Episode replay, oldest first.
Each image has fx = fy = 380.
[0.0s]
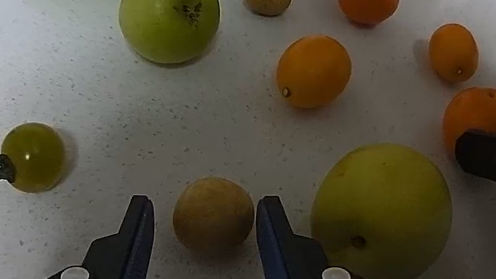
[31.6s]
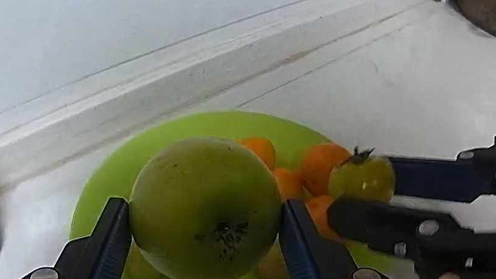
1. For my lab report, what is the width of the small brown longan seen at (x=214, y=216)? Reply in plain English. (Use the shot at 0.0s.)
The small brown longan seen at (x=214, y=216) measures 2.7 centimetres across.
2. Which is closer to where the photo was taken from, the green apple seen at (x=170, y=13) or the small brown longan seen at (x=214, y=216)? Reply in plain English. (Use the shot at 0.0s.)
Comparing how far the green apple seen at (x=170, y=13) and the small brown longan seen at (x=214, y=216) are from the camera, the nearer is the small brown longan.
